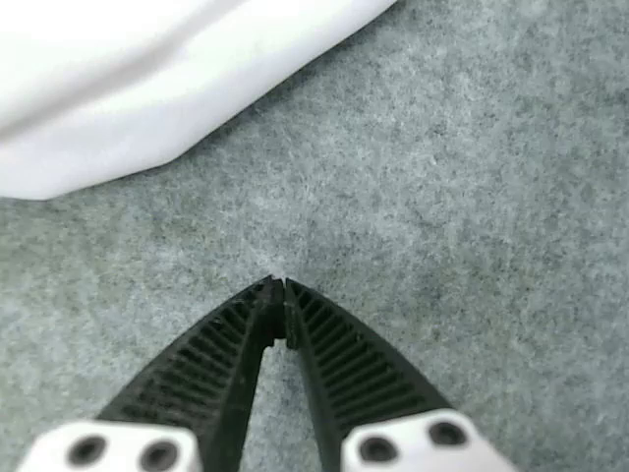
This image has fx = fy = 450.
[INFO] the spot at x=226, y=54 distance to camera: 14 cm
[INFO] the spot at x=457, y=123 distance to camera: 14 cm
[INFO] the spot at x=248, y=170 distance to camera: 14 cm
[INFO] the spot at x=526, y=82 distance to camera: 14 cm
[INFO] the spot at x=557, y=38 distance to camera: 14 cm
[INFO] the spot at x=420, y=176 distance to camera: 14 cm
